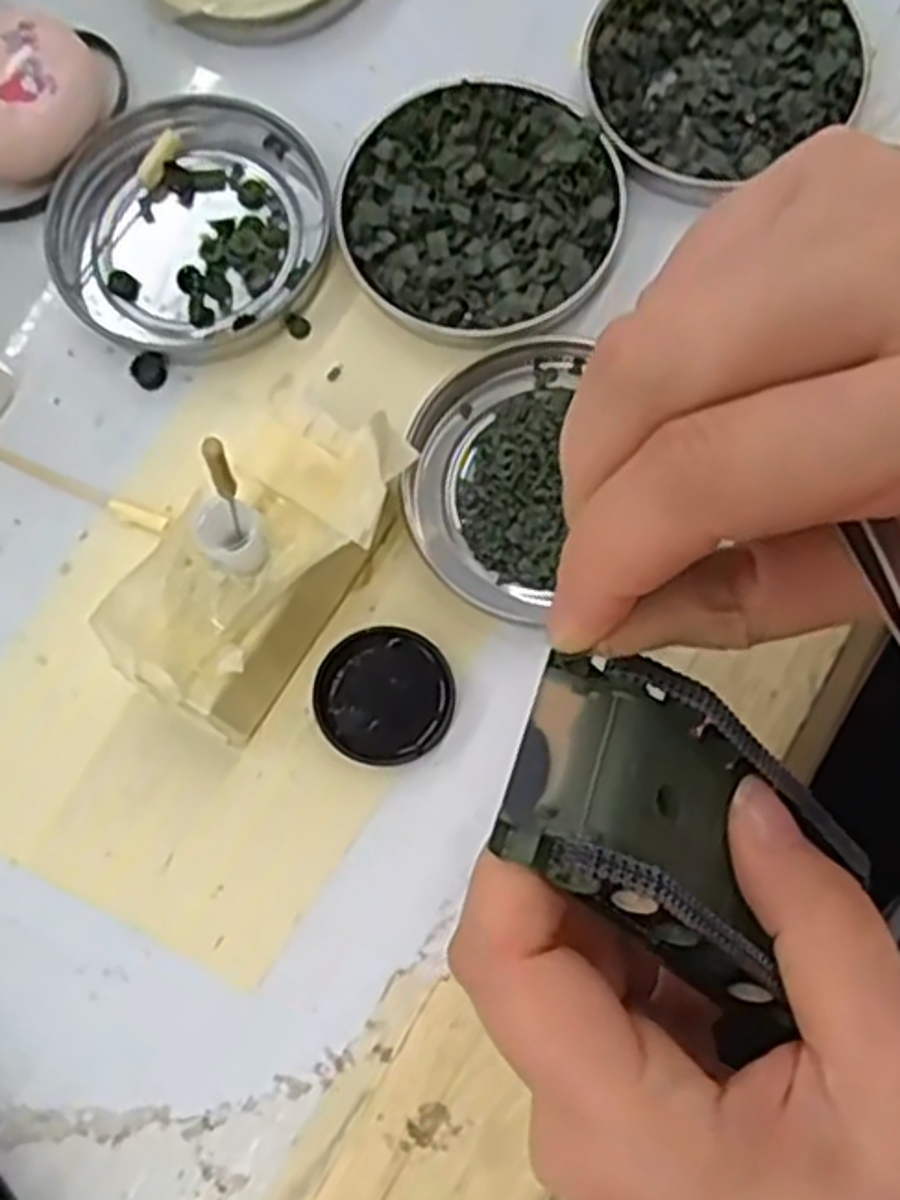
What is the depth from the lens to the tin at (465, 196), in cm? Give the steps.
Edges: (337, 210), (624, 210)
True size parallel to the image plane ~ 8.1 cm
Apparent size = 624 - 337 = 287 px
Focal length ~ 1050 px
Depth = focal length * true size / apparent size = 1050 * 8.1 / 287 = 29.6 cm
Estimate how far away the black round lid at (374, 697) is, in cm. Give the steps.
Edges: (311, 697), (455, 697)
True size parallel to the image plane ~ 3.8 cm
Apparent size = 455 - 311 = 144 px
Depth = focal length * true size / apparent size = 1050 * 3.8 / 144 = 27.7 cm
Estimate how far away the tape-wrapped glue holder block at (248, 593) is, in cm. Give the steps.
Edges: (379, 415), (188, 716)
True size parallel to the image plane ~ 8.9 cm
Apparent size = sqrt((379 - 188)**2 + (716 - 415)**2) = 356 px
Depth = focal length * true size / apparent size = 1050 * 8.9 / 356 = 26.2 cm
